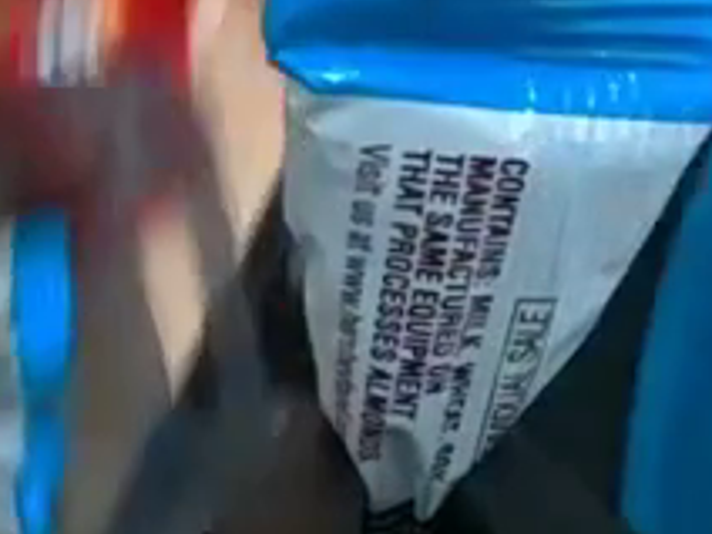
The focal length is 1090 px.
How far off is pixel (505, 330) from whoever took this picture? Around 3.1in
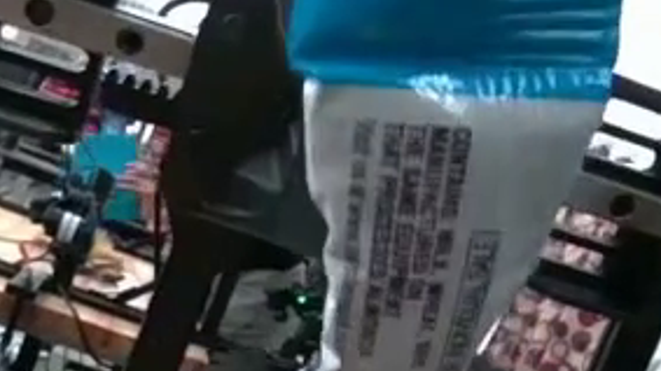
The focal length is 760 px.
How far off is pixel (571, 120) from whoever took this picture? Around 3.0in
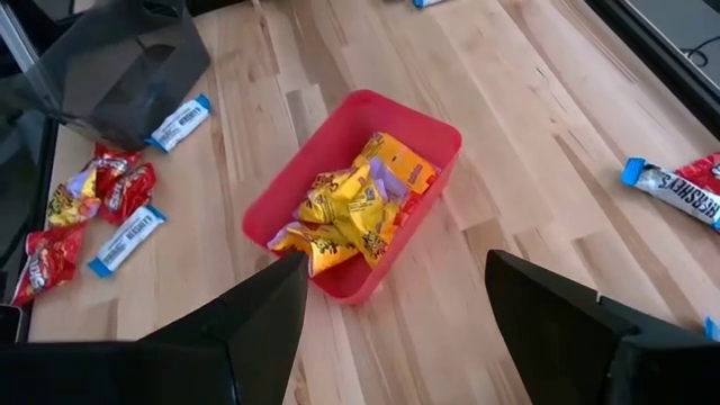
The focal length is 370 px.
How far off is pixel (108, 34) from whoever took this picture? Around 19.5in
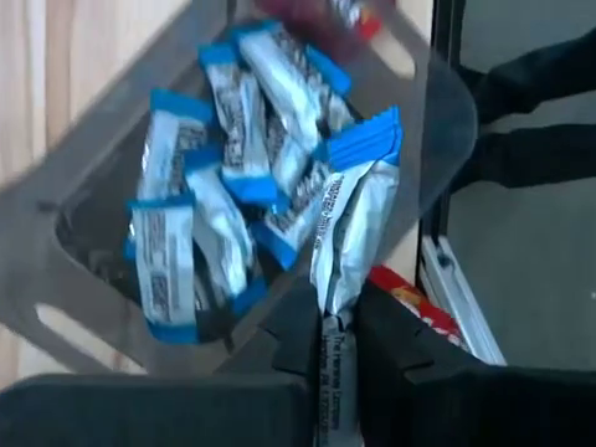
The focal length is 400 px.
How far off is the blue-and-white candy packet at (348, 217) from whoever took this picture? Around 3.4in
